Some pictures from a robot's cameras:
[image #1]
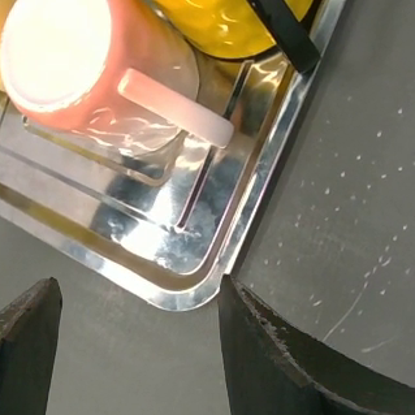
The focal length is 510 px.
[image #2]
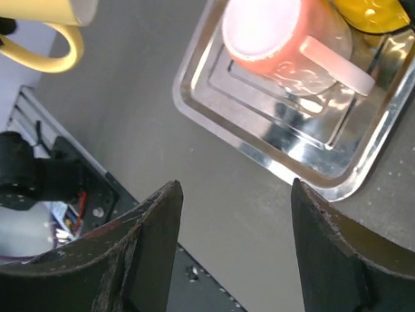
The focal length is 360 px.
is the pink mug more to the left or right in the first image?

Left

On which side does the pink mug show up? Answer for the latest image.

Right

